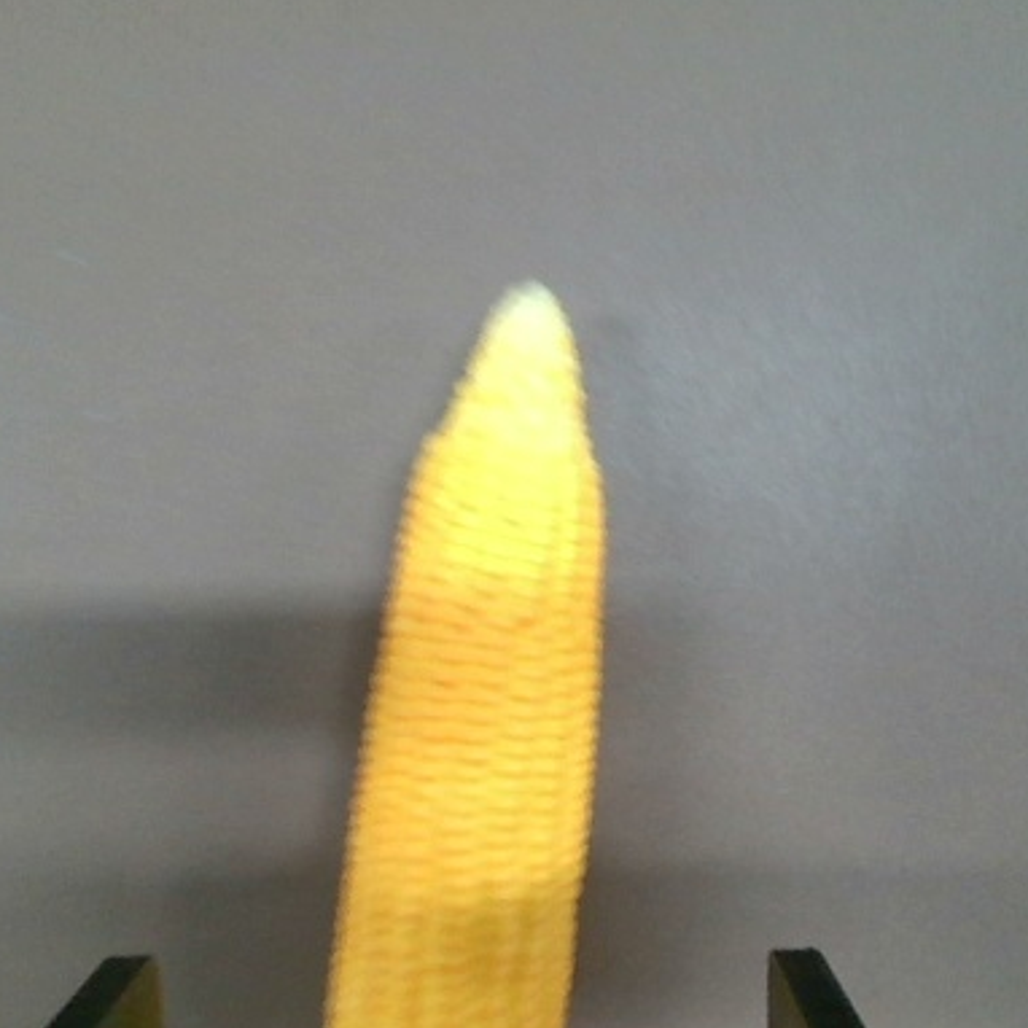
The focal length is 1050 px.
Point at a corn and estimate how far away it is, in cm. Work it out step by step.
Position in the image: (450, 983)
Endpoints: (363, 746), (590, 776)
Span in pixels = sqrt((590 - 363)^2 + (776 - 746)^2) = 229 px
Real span: about 4.6 cm
Distance from the camera = focal length * real span / span in pixels = 1050 * 4.6 / 229 = 21.1 cm
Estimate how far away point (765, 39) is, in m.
0.228
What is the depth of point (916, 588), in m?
0.234
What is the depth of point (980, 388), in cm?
23.2
